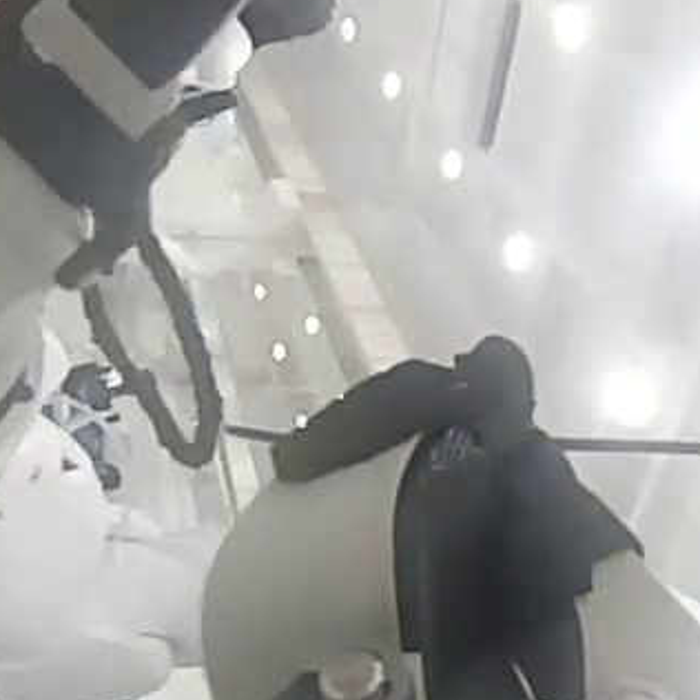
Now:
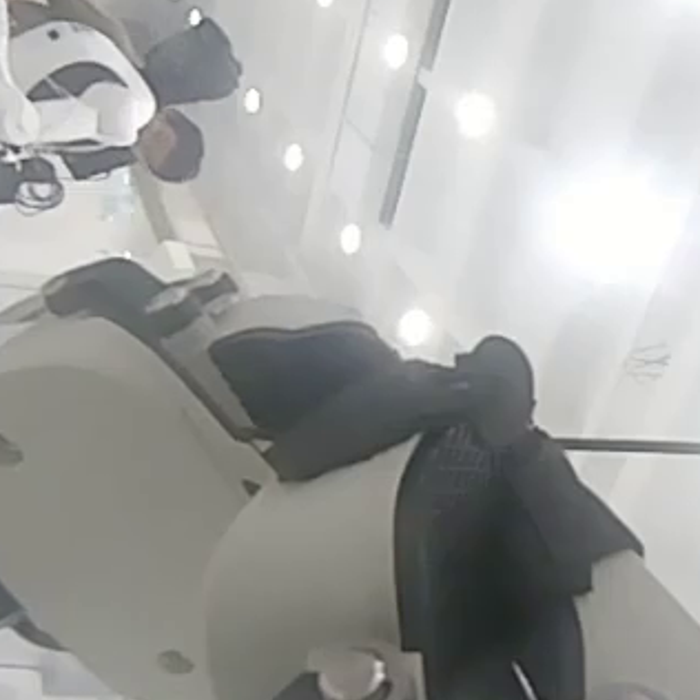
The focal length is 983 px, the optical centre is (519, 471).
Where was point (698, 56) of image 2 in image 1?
out of view
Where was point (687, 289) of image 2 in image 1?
out of view
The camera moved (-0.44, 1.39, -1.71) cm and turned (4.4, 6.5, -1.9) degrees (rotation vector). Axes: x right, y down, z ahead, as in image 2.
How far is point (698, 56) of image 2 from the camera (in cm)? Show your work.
Same point in image 1: out of view, so can't triangulate
Depth ≈ 501.9 cm
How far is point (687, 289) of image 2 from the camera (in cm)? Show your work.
Same point in image 1: out of view, so can't triangulate
Depth ≈ 497.6 cm
